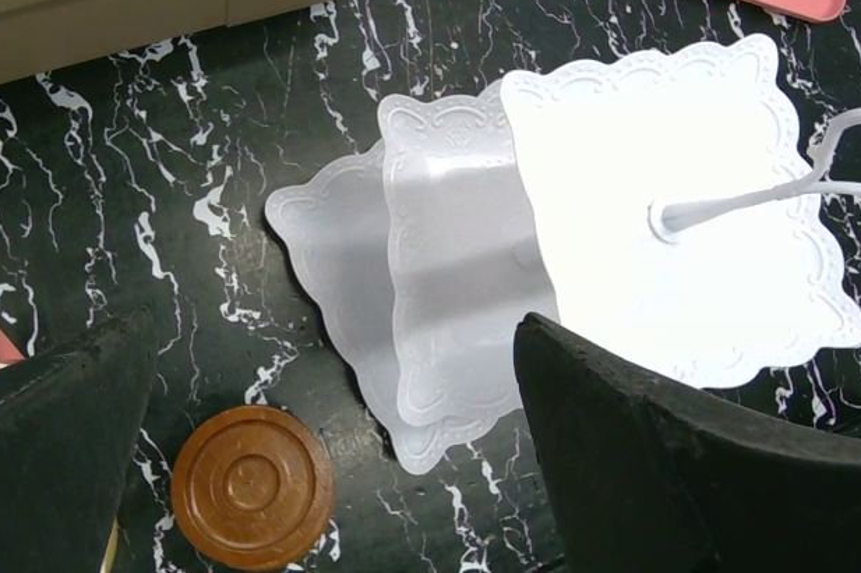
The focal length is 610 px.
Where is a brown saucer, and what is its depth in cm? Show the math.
Pixel: (251, 471)
Edge pixels: (180, 451), (327, 525)
Apparent size = √((327 - 180)² + (525 - 451)²) = 165 px
Actual size ≈ 12.1 cm
Depth = focal length · actual size / apparent size = 610 · 12.1 / 165 = 44.7 cm
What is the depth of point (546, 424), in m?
0.125
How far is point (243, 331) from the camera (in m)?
0.469
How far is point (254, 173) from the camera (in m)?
0.484
